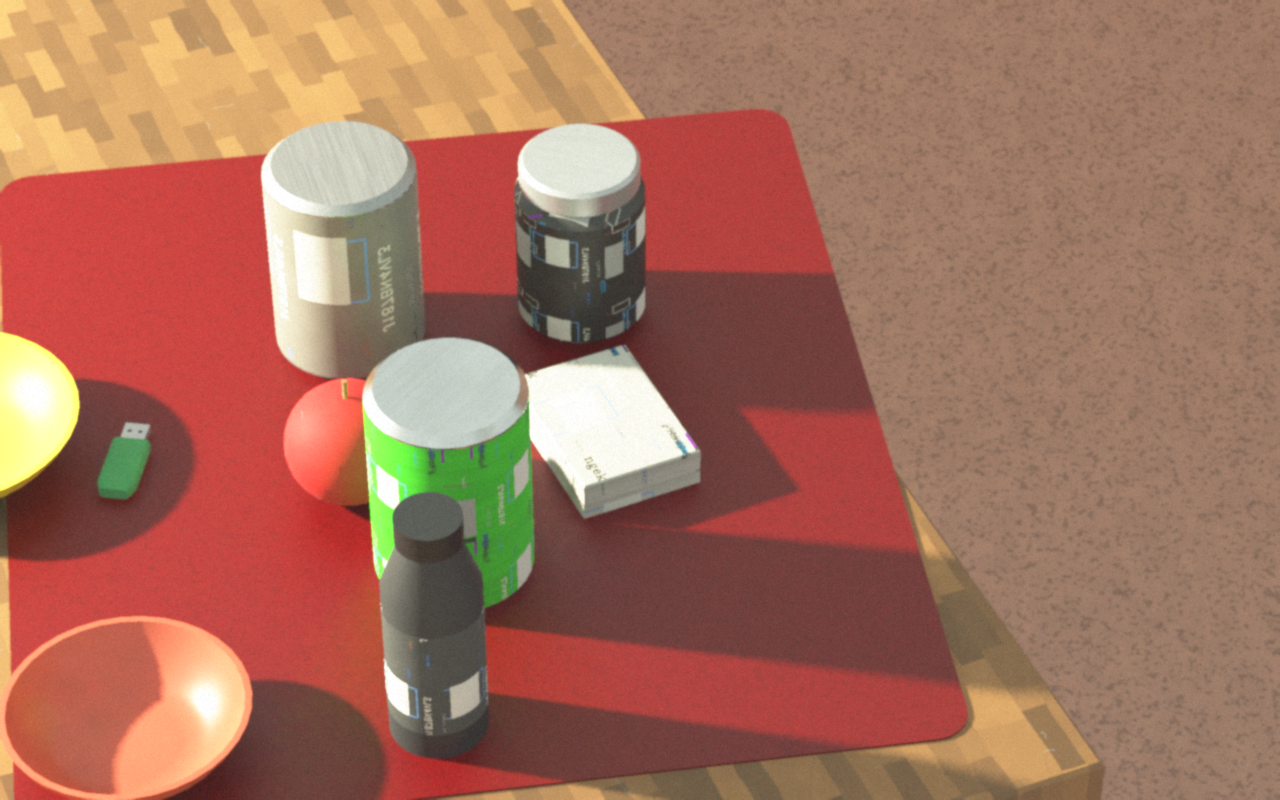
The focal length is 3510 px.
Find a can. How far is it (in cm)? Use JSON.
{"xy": [344, 247], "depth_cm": 167.1}
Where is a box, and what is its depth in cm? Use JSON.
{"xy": [608, 432], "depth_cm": 167.1}
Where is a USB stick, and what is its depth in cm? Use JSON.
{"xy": [125, 462], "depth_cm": 167.6}
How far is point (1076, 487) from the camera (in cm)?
281.5
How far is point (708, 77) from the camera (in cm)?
323.2
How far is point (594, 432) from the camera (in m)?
1.67
